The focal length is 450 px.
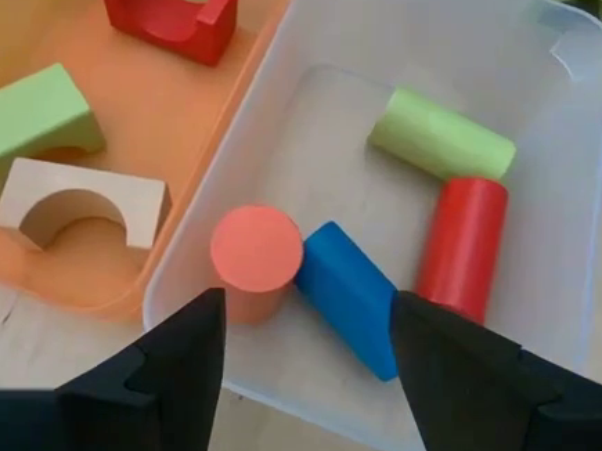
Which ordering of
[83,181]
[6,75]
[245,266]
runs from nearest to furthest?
[245,266] < [83,181] < [6,75]

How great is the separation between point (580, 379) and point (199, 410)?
0.061 m

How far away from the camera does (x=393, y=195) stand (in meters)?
0.224

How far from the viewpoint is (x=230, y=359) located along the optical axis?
0.599ft

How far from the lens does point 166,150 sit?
21.1 cm

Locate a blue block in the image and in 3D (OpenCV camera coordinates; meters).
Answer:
[352,298], at (0.019, 0.028, 0.172)

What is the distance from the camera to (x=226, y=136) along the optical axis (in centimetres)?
14.4

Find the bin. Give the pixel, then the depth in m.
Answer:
(584,62), 0.193 m

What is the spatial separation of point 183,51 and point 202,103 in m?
0.029

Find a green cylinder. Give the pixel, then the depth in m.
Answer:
(442, 134), 0.214 m

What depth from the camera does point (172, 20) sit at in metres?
0.224

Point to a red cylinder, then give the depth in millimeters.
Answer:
(462,245), 191 millimeters

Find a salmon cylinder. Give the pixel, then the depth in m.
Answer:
[256,249], 0.137 m

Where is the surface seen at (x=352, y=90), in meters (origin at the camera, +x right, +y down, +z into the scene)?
(0.026, -0.072, 0.243)

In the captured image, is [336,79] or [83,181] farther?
[336,79]

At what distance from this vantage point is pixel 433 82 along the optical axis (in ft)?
0.781

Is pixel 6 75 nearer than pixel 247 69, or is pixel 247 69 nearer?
pixel 247 69

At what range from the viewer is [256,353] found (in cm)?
18.5

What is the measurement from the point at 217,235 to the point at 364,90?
144 mm

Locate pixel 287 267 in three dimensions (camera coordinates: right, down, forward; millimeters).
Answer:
(-5, 13, 136)

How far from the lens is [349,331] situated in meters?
0.176

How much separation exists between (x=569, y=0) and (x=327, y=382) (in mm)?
258
